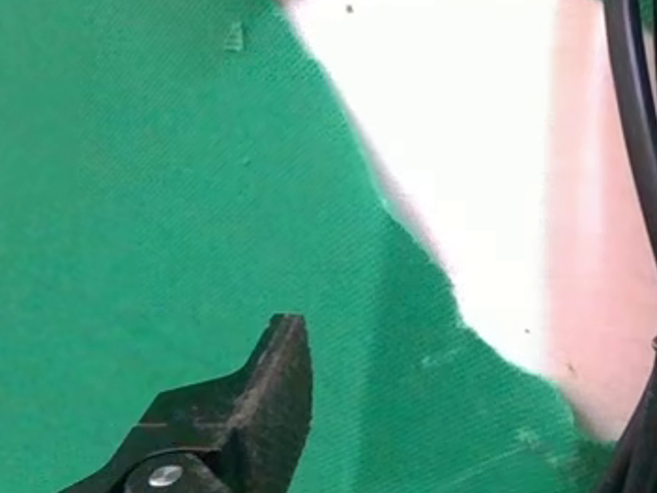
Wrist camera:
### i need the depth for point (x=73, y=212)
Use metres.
0.272 m or so.

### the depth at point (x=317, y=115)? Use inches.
Approximately 7.8 in.

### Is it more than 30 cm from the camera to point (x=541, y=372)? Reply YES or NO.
NO.

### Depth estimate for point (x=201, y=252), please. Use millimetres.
237 mm from the camera.

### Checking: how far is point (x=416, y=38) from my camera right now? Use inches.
Close to 6.9 in.

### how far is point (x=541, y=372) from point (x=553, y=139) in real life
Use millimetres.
I'd say 51 mm.

